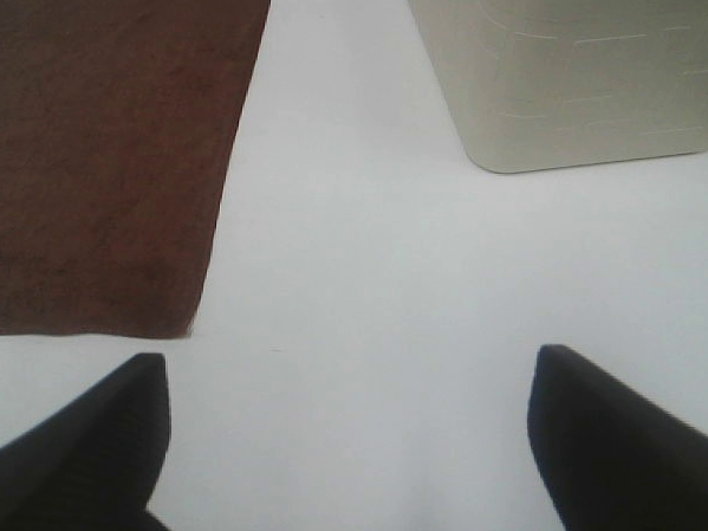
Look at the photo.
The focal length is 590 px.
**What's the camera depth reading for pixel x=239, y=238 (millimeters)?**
about 433 mm

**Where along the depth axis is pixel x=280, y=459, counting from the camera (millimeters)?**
about 341 mm

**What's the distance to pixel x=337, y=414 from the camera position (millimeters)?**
about 355 mm

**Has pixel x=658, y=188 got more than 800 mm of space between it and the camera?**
no

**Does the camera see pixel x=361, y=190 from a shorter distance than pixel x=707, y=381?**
no

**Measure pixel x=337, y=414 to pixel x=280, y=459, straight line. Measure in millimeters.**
about 41 mm

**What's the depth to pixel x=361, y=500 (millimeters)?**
about 328 mm

